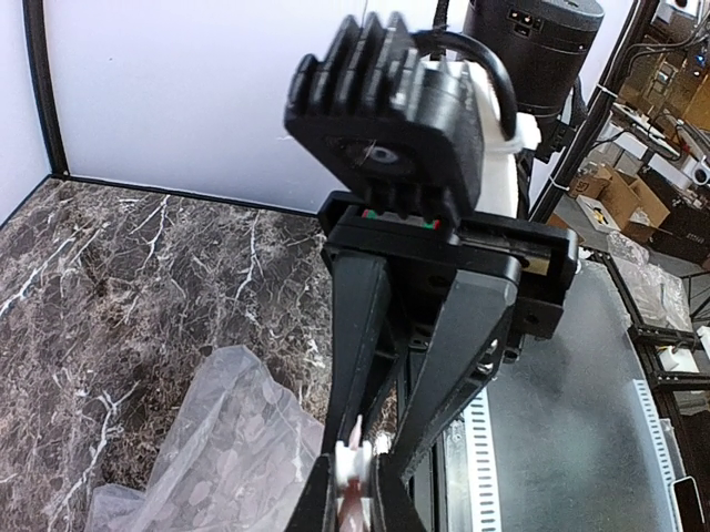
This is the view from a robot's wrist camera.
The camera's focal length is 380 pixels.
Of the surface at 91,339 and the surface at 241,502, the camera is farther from the surface at 91,339.
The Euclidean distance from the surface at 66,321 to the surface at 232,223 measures 31 centimeters.
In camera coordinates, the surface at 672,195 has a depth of 239 centimeters.
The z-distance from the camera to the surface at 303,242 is 61 centimeters.
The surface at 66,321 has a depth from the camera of 41 centimeters.
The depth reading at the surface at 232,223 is 61 centimeters.
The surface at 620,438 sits 44 centimeters from the camera.
